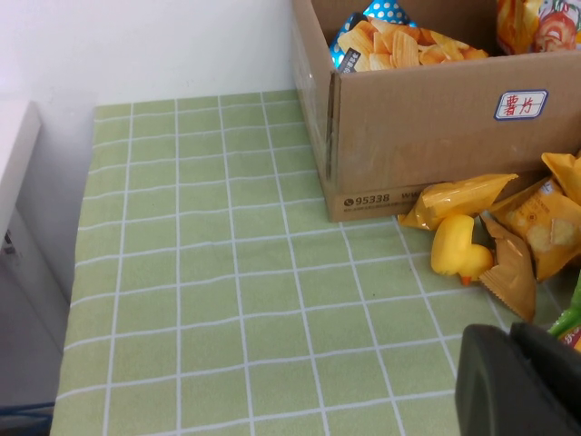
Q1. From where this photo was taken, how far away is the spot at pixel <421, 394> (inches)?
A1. 14.9 inches

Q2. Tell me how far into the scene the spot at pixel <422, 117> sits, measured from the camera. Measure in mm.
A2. 410 millimetres

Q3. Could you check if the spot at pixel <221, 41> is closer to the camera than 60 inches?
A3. yes

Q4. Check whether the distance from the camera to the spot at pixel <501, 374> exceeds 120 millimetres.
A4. no

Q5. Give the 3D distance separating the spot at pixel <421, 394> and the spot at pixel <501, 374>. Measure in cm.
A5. 31.0 centimetres

